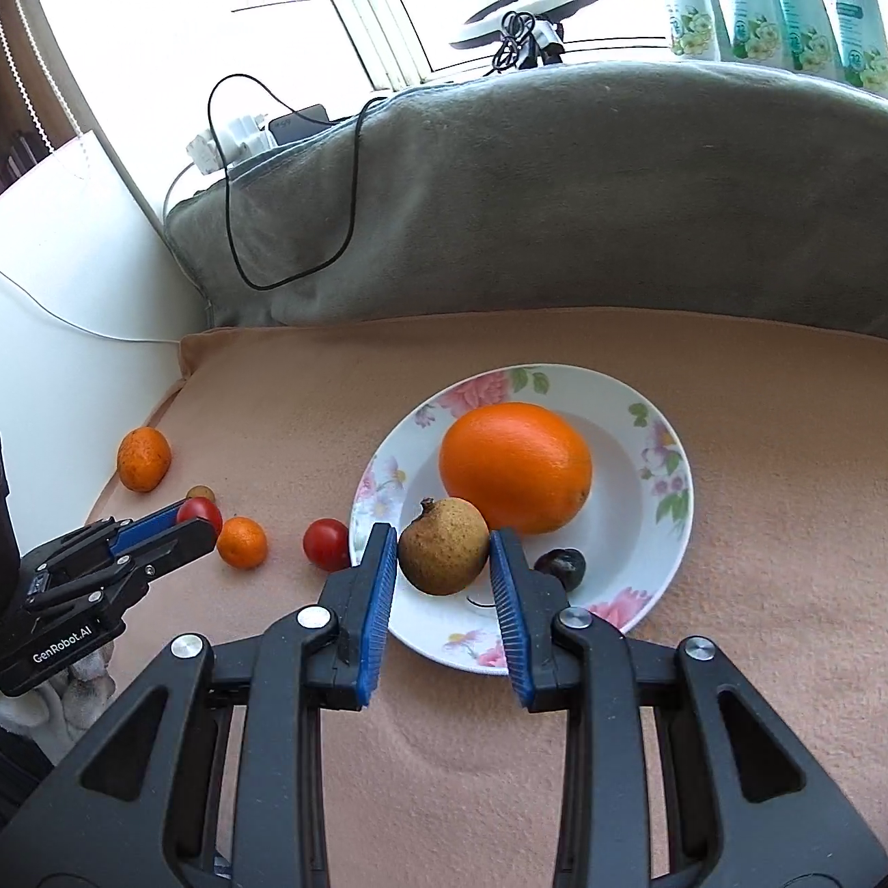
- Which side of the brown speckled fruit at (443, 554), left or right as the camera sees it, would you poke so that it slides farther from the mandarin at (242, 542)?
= left
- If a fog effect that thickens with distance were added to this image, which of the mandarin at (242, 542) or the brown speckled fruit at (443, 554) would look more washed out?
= the mandarin
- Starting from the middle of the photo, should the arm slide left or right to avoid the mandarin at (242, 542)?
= right
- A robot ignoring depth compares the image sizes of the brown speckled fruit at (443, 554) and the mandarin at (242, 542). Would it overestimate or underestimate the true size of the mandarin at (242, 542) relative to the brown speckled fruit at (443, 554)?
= underestimate
